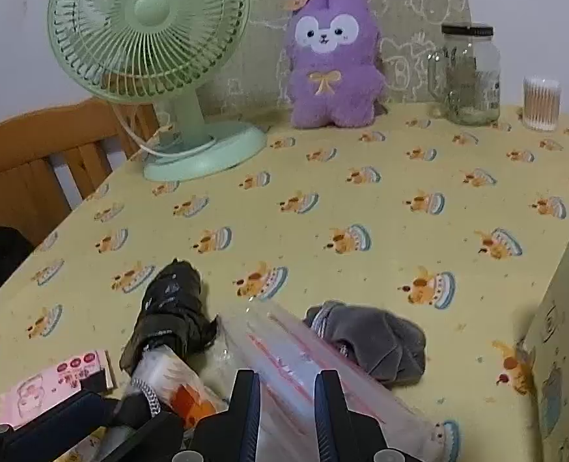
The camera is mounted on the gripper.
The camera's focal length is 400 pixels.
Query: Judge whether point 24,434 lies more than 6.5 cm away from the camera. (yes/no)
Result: Yes.
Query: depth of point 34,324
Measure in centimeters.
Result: Around 29.0 cm.
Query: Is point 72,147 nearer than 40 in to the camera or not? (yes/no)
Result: Yes.
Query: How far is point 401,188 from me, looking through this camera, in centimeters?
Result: Around 36.9 cm.
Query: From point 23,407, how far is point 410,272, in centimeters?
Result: Around 27.8 cm.
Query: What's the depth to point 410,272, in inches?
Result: Around 10.5 in.
